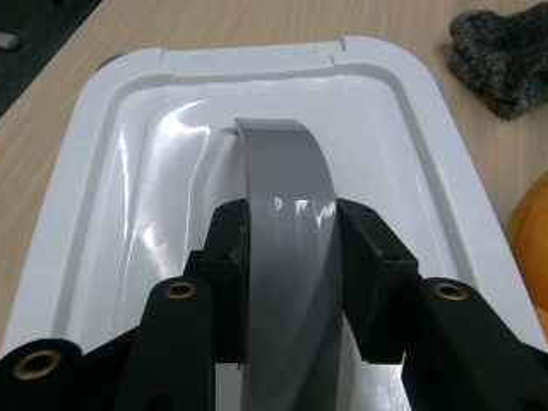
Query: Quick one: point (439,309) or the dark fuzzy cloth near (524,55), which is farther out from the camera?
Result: The dark fuzzy cloth near (524,55)
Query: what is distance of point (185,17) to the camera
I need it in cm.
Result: Approximately 42.5 cm
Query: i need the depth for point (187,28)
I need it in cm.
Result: Approximately 41.5 cm
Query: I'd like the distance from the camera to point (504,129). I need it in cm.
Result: Approximately 32.4 cm
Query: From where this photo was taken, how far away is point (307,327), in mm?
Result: Approximately 88 mm
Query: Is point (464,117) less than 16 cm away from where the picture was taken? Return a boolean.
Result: False
